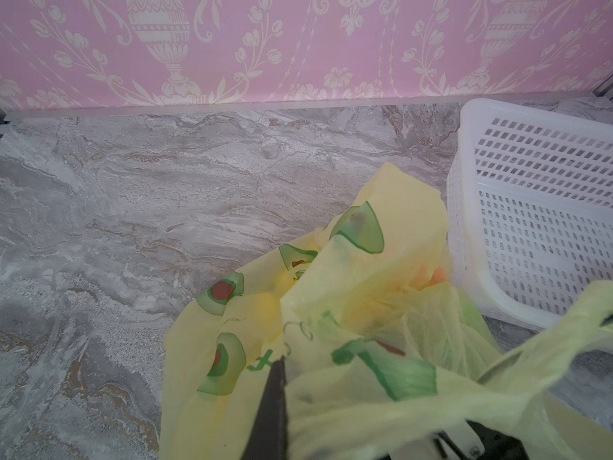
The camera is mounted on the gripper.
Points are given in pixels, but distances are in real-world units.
range the point at 551,75 to the point at 423,71 ... 28 centimeters
range to the point at 77,434 ... 23 centimeters
the point at 317,148 vs the point at 153,194 nearer ... The point at 153,194
the point at 153,194 ↔ the point at 77,434 distance ... 25 centimeters
which farther the point at 555,150 vs the point at 551,75 ... The point at 551,75
